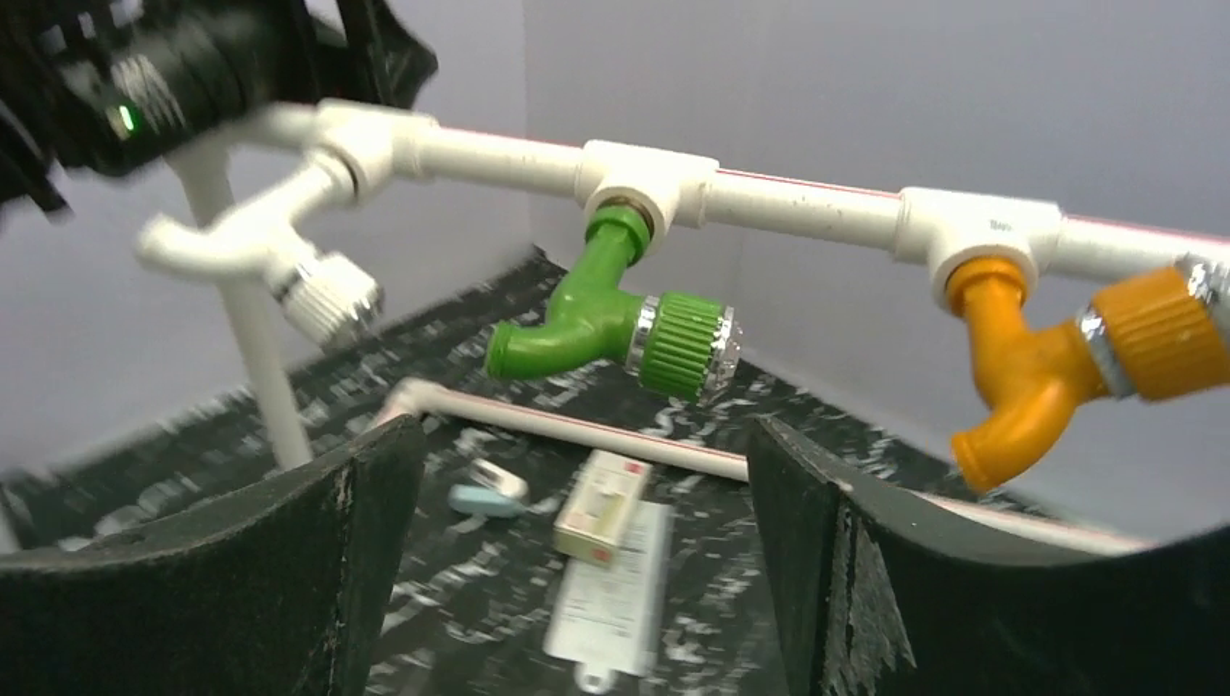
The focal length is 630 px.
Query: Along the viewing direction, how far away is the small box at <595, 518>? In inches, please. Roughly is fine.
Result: 22 in
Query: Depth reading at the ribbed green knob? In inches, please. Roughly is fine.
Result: 8 in
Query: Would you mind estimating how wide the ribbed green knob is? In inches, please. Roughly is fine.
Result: 1 in
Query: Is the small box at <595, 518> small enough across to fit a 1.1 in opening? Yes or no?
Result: no
